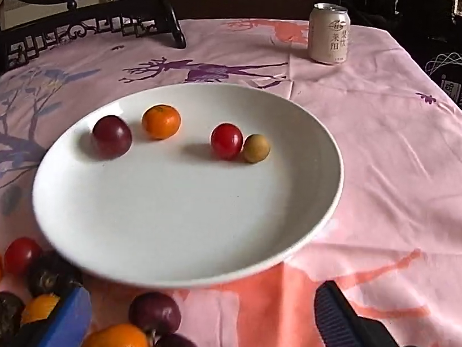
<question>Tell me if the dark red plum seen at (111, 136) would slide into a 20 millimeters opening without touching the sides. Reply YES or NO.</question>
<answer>NO</answer>
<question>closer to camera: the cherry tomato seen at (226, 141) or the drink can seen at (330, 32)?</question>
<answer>The cherry tomato, it seems.</answer>
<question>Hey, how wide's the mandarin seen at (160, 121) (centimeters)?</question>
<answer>Close to 3.8 centimeters.</answer>
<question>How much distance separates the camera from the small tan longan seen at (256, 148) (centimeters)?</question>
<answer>The depth is 29.9 centimeters.</answer>
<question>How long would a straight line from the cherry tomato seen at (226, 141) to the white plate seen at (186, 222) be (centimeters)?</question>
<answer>Around 8.5 centimeters.</answer>
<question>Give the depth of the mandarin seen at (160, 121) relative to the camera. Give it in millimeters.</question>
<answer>Roughly 330 millimeters.</answer>
